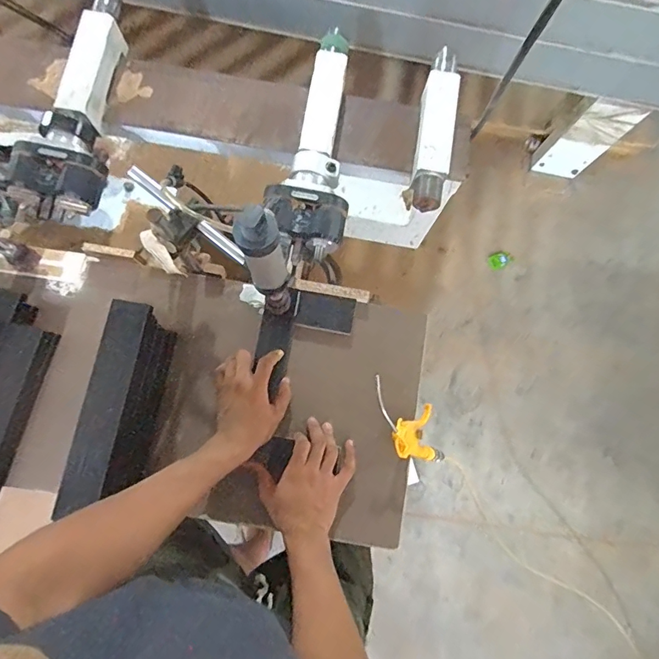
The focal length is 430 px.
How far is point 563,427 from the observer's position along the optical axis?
154.4cm

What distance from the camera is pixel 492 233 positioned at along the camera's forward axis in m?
1.714

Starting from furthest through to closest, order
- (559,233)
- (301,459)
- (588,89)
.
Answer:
(559,233) > (588,89) > (301,459)

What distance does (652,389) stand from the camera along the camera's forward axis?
1.675m

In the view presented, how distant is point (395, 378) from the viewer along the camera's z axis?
2.349 ft

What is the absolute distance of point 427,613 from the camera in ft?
4.721

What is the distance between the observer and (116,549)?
17.09 inches

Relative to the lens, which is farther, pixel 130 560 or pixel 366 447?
pixel 366 447

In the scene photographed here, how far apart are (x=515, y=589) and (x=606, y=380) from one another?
83.5cm

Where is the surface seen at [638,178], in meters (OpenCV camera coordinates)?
(1.182, -0.576, 1.646)

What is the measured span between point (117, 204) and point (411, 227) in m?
0.658

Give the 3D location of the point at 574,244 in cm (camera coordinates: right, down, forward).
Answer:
(98.2, -34.0, 172.6)

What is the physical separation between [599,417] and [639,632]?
683 mm

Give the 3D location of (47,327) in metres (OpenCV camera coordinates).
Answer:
(-0.465, -0.003, 0.711)

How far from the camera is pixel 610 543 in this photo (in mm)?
1459

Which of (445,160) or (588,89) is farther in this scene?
(588,89)

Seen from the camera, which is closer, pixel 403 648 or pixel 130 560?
pixel 130 560

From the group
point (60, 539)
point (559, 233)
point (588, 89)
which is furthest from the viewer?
point (559, 233)

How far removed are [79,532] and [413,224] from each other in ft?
2.991

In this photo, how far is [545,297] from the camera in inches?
64.19

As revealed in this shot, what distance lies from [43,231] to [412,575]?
144.1 cm

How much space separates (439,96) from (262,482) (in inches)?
28.35

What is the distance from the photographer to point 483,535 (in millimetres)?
1486
